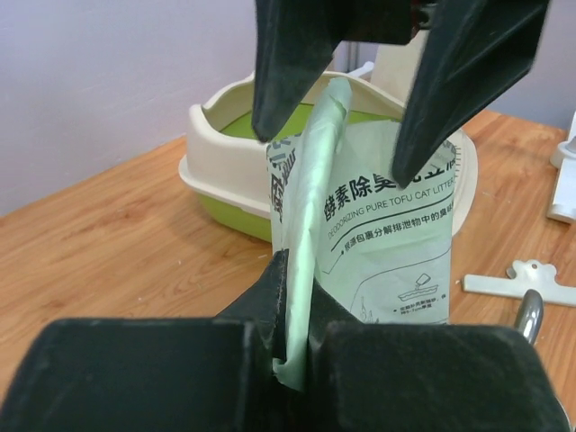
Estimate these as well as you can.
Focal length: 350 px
Question: For alignment with the litter box at pixel <215, 136>, what lateral step should the arm take (meters)? A rough figure will do. Format: JSON Count left as positive.
Answer: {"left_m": 0.09}

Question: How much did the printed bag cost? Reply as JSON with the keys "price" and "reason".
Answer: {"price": null, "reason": "The photo can't show what was paid for the bag."}

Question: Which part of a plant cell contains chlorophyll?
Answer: Chlorophyll is found in the chloroplasts.

Question: Please estimate how far the litter box at pixel <215, 136> lies ahead of the gripper tips along its pointing axis. Answer in meters. A rough figure will do. Format: JSON
Answer: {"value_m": 0.24}

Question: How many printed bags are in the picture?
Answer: One bag.

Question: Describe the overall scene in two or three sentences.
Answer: Dark gripper fingers reach in from the top and bottom of the view, close to the edge of a pale green printed bag. Behind the bag, a cream and green plastic tub rests on a wood-grain surface against a pale wall. A white plastic piece and a curved metal object can be seen on the right.

